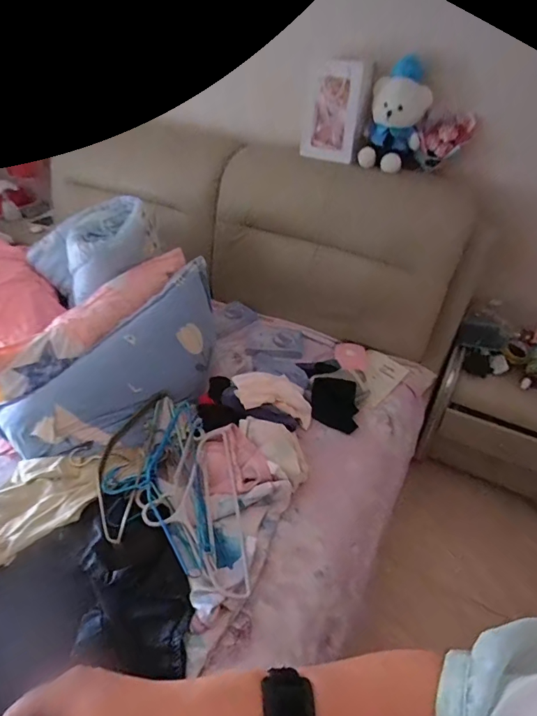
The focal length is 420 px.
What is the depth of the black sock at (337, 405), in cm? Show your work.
Edges: (334, 377), (334, 429)
Real size ≈ 16.5 cm
Size in the image = 429 − 377 = 52 px
Depth = focal length × real size / size in the image = 420 × 16.5 / 52 = 133.3 cm
